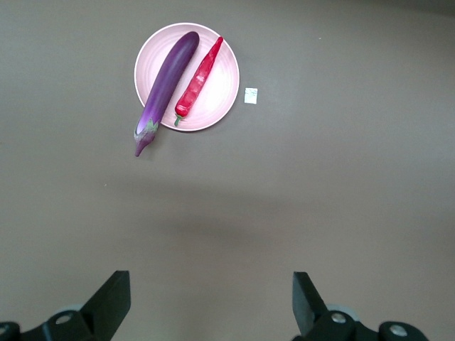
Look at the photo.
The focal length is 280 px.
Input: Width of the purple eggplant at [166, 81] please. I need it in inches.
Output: 1.4 inches
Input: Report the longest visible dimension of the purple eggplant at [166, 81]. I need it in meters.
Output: 0.236 meters
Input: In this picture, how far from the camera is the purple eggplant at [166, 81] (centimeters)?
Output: 50.0 centimeters
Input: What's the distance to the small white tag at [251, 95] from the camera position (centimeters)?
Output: 54.9 centimeters
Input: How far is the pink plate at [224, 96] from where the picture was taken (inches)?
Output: 21.2 inches
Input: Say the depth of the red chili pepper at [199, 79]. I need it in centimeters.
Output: 52.3 centimeters
